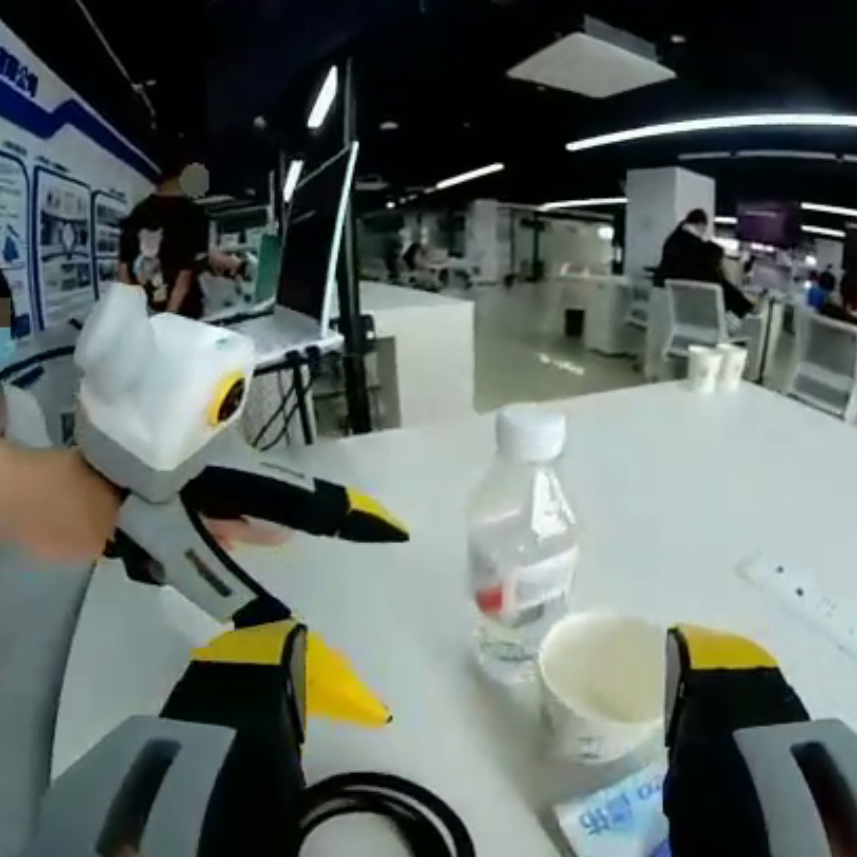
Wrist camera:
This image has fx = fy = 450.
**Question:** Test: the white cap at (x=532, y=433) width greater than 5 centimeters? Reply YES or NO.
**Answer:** NO.

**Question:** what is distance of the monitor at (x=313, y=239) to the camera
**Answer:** ~54.0 centimeters.

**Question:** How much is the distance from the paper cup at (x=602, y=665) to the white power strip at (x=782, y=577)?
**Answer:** ~23.8 centimeters.

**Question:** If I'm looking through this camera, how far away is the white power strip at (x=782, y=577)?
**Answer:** ~32.0 centimeters.

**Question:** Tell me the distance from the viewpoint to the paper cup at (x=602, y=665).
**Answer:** ~20.4 centimeters.

